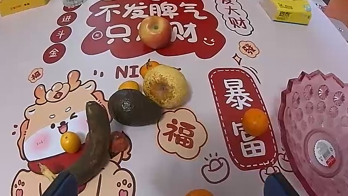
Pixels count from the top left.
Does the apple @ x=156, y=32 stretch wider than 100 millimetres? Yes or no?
No
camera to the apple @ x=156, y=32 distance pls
42.5 centimetres
